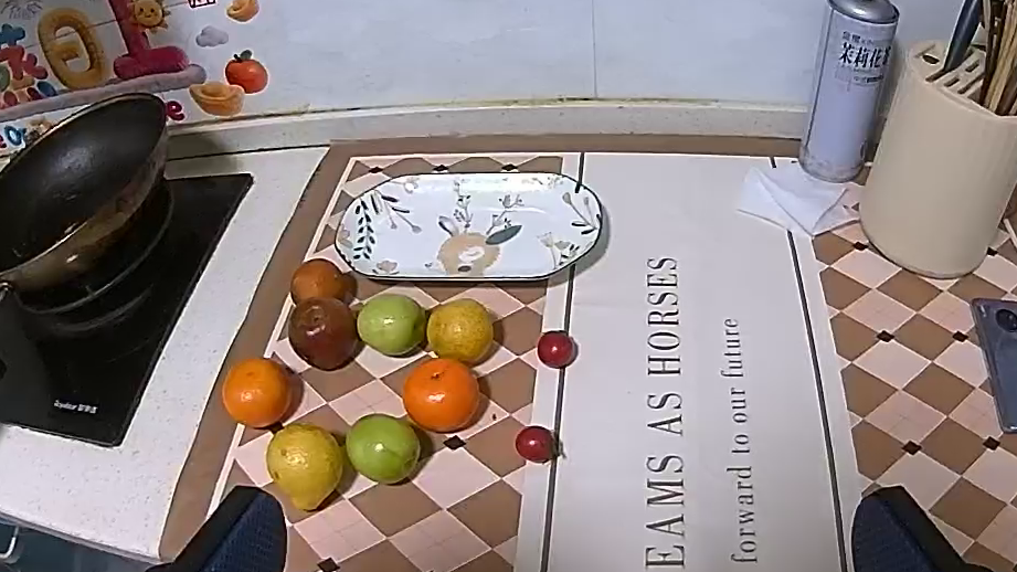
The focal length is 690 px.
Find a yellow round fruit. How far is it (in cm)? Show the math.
Location: (459, 330)
Edge pixels: (426, 331), (494, 331)
Span in pixels = 494 - 426 = 68 px
Physical span ≈ 5.8 cm
Depth = focal length * physical span / span in pixels = 690 * 5.8 / 68 = 58.9 cm
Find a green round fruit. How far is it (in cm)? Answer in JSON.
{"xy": [380, 445], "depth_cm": 50.2}
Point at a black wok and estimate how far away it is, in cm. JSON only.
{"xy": [66, 197], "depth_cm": 70.2}
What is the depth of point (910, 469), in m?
0.505
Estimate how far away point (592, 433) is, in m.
0.550
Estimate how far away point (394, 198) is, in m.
0.737
